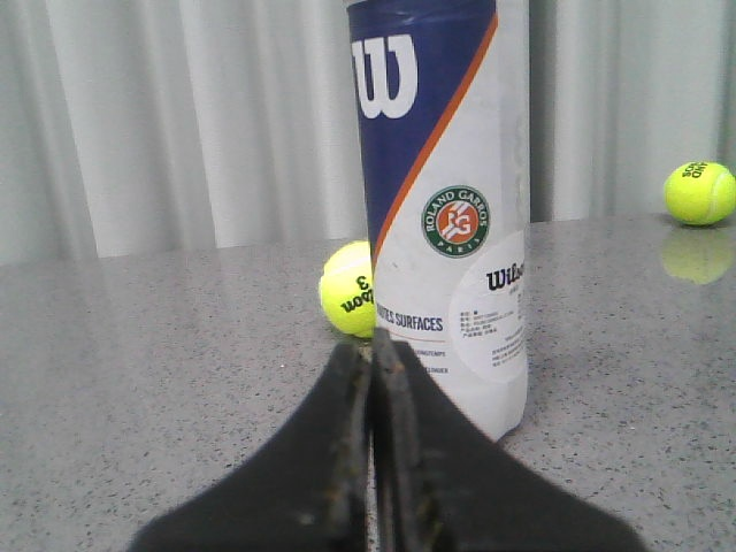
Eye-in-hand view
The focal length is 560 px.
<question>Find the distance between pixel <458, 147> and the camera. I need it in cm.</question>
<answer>22.3 cm</answer>
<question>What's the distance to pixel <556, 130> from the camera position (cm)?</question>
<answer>64.8 cm</answer>
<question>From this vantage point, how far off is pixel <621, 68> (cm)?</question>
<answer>64.1 cm</answer>
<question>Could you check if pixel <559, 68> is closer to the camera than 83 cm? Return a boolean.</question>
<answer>True</answer>
